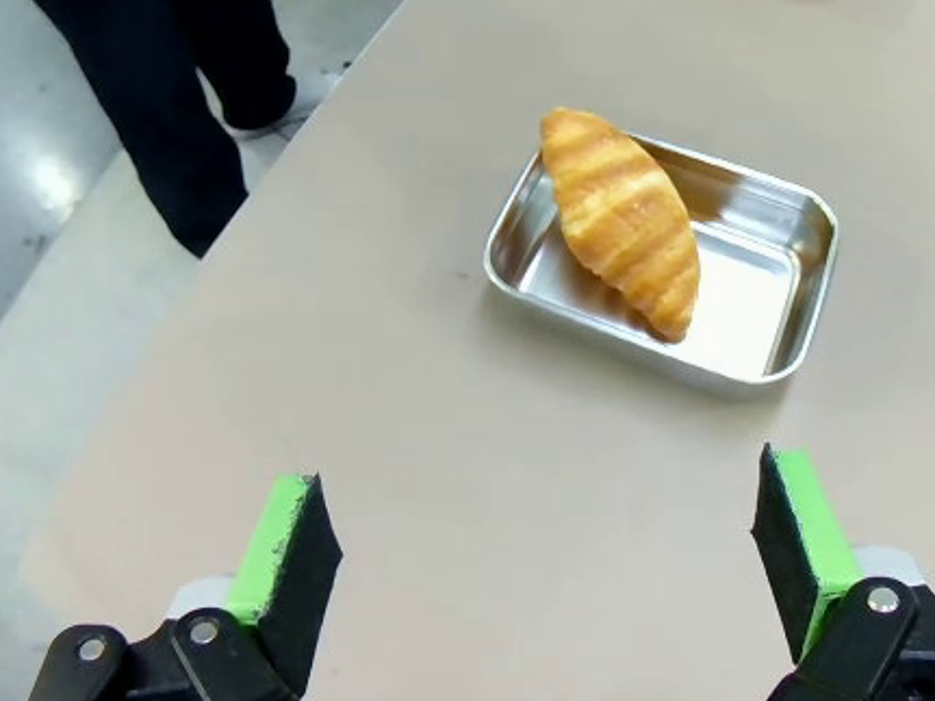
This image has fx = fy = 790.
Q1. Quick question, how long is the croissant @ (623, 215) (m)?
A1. About 0.126 m, I think.

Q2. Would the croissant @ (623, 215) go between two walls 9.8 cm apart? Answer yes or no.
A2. yes

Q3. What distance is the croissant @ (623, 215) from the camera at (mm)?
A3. Looks like 424 mm.

